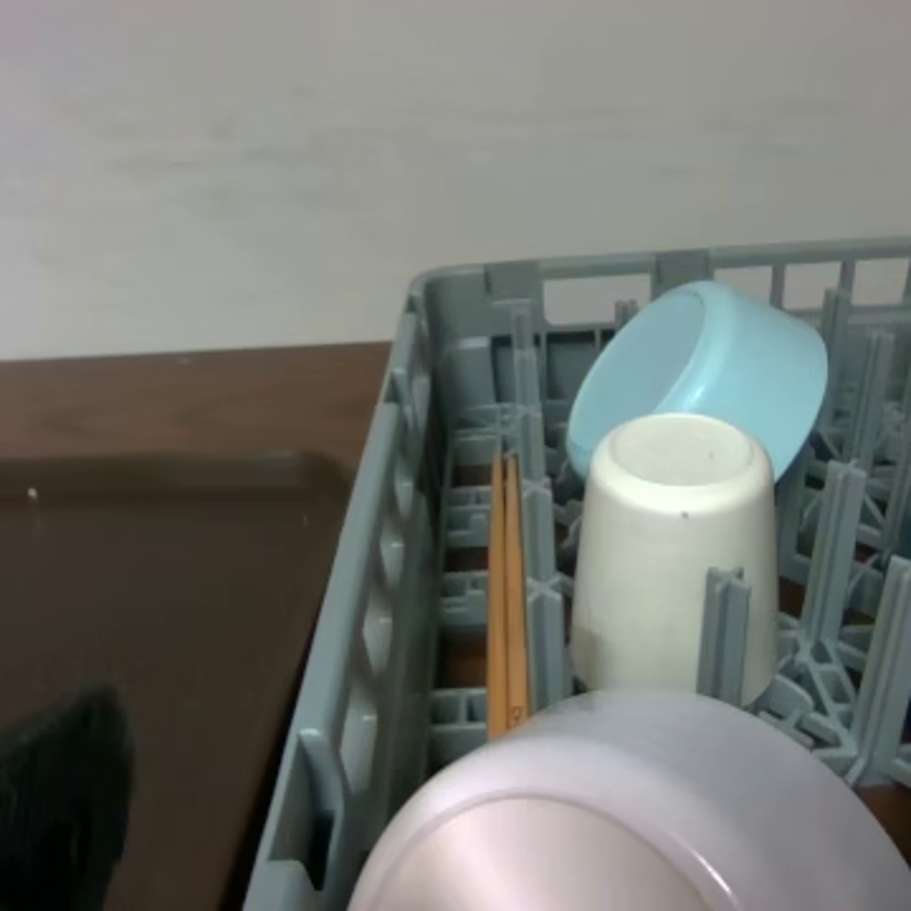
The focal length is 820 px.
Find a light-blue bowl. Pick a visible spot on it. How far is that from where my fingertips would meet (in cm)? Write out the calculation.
Where the fingertips would meet: pixel (516, 753), depth ≈ 9.5 cm
Light-blue bowl: pixel (714, 355), depth ≈ 30.4 cm
Forward = object depth - fingertip depth = 30.4 - 9.5 = 20.9 cm
Right of the fingertips ≈ 7.3 cm
Down from the fingertips ≈ -7.0 cm
Total distance = √(forward² + right² + down²) = √(20.9² + 7.3² + (-7.0)²) = 23.2 cm
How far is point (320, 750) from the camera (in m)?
0.183
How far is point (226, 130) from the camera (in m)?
0.552
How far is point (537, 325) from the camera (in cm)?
46.7
